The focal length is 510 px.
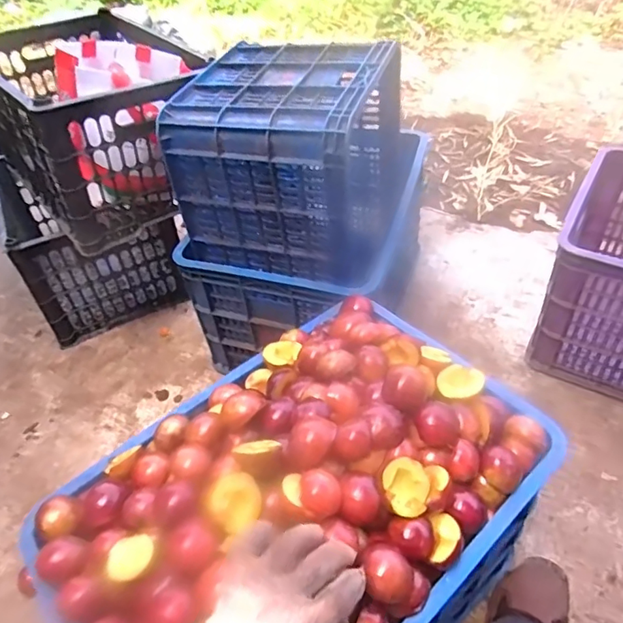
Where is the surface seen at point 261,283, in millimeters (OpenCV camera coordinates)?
(-86, -49, 883)

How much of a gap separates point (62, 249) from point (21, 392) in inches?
13.51

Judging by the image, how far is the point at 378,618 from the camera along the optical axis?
453 mm

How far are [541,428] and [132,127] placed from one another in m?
0.809

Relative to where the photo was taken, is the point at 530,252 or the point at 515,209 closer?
the point at 530,252

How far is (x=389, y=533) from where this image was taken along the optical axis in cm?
48.3

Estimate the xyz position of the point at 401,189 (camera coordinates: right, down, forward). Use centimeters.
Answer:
(18.5, -24.9, 105.4)

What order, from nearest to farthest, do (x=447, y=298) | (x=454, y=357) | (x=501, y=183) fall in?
(x=454, y=357) < (x=447, y=298) < (x=501, y=183)

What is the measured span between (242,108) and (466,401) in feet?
1.708

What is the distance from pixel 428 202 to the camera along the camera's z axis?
155.3cm

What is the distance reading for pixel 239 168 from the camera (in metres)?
0.783

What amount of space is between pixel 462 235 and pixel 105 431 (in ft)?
3.225

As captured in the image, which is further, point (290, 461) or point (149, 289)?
point (149, 289)

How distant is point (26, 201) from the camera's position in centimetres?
142.7

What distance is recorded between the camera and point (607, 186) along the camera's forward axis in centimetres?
107.5

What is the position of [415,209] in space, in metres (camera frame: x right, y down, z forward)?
(0.221, -0.216, 1.095)

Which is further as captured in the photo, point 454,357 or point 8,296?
point 8,296

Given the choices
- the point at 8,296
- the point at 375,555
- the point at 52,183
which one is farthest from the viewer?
the point at 8,296

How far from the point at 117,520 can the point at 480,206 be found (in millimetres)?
1282

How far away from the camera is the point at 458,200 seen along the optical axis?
152.9 centimetres

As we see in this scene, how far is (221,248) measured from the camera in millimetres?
935

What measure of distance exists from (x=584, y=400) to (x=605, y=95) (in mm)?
1524

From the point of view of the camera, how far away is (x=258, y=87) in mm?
822
